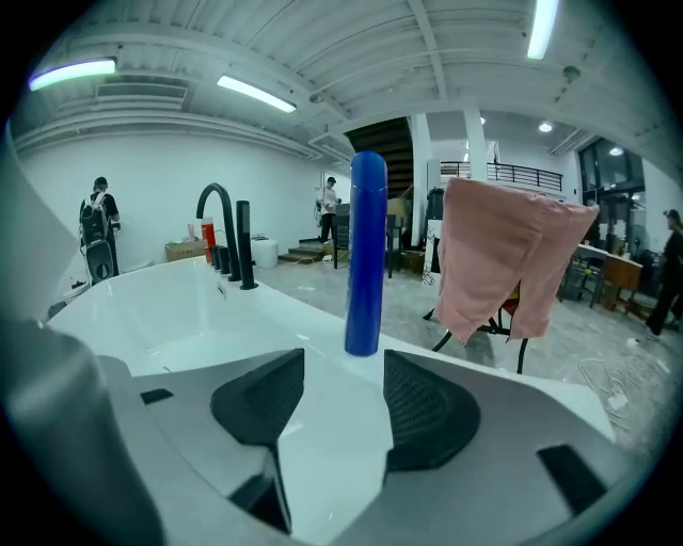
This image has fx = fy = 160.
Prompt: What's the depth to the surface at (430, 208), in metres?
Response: That's 2.296 metres.

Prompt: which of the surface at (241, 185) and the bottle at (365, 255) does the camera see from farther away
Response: The surface at (241, 185), it's more distant.

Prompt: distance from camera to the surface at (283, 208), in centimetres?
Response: 360.7 centimetres or so.

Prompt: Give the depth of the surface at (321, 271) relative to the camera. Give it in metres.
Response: It's about 2.669 metres away.

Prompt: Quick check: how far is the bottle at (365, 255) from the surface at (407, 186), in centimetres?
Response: Around 452.2 centimetres.

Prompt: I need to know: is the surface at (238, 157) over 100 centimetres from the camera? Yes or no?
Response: Yes

